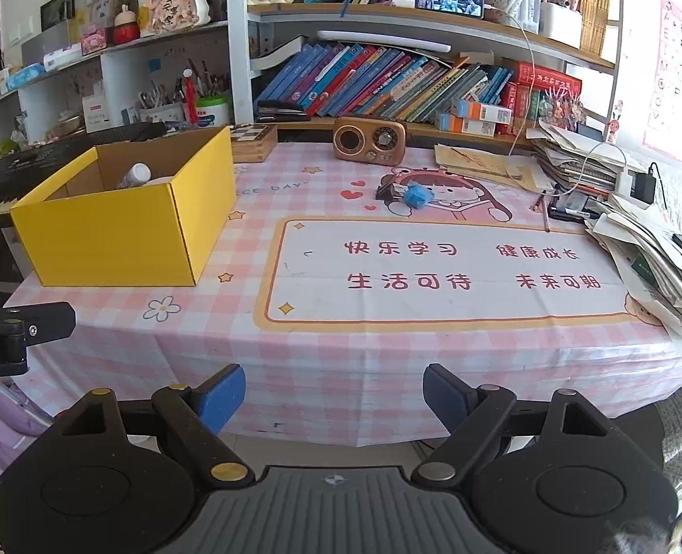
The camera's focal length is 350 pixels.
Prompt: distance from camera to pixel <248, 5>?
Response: 22.7 inches

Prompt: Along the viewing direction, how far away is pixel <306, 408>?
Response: 13.8 inches

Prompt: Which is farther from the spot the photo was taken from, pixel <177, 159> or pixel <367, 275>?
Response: Pixel <177, 159>

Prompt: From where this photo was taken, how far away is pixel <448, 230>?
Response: 18.0 inches

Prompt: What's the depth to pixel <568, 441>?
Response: 2.2 inches

